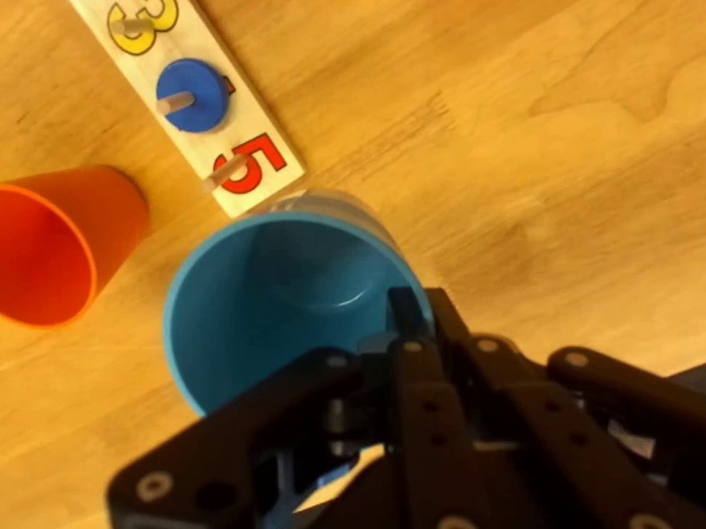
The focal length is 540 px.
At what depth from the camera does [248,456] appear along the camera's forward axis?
0.090 metres

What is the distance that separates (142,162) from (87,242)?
0.279 feet

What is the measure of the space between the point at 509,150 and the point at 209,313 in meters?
0.193

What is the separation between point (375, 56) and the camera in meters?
0.281

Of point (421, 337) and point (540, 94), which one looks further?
point (540, 94)

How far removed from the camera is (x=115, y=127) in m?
0.310

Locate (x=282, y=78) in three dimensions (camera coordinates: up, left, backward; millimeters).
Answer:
(100, 38, -290)

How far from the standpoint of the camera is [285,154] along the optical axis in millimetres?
296

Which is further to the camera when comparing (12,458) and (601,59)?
(12,458)

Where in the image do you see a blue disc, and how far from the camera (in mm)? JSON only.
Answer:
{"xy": [208, 96], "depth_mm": 276}

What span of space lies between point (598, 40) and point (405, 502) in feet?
0.869

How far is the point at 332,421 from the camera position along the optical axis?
0.119 metres

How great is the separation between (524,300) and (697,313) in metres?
0.096

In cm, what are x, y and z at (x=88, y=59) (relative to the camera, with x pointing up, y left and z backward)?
(11.4, 14.8, -29.6)

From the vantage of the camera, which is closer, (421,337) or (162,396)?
(421,337)

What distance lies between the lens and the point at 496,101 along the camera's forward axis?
28.5 centimetres

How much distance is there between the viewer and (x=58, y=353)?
0.384m

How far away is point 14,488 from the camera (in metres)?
0.451
